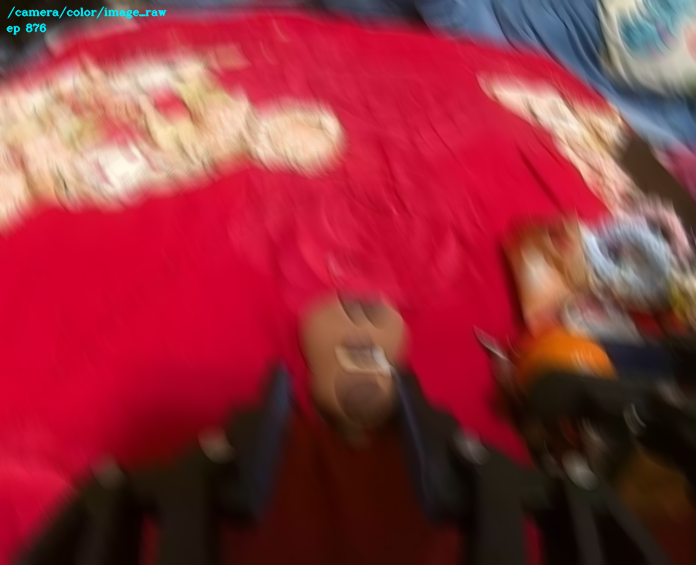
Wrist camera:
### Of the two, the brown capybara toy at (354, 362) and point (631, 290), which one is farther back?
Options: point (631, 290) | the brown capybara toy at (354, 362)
point (631, 290)

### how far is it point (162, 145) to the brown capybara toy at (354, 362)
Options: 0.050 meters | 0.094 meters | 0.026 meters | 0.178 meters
0.178 meters

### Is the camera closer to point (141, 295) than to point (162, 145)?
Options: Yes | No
Yes

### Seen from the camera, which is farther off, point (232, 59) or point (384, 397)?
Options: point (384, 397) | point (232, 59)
point (232, 59)

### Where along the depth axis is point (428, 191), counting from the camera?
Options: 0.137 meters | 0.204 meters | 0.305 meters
0.204 meters

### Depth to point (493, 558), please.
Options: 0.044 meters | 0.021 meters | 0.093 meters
0.044 meters

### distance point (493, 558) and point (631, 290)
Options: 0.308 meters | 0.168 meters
0.168 meters

